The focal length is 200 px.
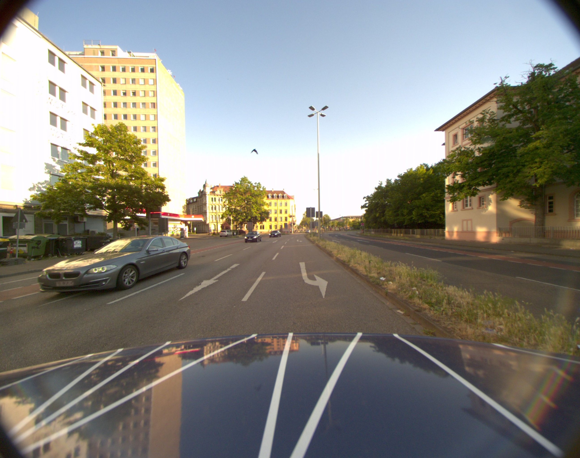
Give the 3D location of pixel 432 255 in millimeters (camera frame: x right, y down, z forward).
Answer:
(8060, 1405, 11612)

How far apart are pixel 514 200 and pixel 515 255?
8728 millimetres

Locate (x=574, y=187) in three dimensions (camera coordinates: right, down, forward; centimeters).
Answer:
(1845, -287, 1325)

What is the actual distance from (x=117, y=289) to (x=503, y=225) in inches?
1011

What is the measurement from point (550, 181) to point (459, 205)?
7.33 metres

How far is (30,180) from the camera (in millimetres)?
16608

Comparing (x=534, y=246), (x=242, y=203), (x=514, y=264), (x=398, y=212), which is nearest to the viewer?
(x=514, y=264)

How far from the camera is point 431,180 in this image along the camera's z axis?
29.5 metres

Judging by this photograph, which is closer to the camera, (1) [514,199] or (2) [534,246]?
(2) [534,246]

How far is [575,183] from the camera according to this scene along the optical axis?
49.4 feet

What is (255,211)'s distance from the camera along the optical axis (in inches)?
2185

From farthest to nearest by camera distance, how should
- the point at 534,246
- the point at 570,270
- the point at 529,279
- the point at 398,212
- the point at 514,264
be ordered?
the point at 398,212, the point at 534,246, the point at 514,264, the point at 570,270, the point at 529,279

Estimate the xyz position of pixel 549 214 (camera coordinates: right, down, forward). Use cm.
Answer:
(2134, -141, 1680)

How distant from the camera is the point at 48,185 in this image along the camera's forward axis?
58.4 feet

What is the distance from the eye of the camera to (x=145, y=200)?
17.2 metres

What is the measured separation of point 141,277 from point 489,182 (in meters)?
23.3

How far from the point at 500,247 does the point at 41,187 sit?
37277mm

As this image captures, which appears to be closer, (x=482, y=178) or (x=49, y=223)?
(x=482, y=178)

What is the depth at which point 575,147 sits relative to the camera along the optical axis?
1292 cm

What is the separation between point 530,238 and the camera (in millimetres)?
14843

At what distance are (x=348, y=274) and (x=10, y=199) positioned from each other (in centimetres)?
2488

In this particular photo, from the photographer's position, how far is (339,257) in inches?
384

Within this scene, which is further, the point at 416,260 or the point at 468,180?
the point at 468,180
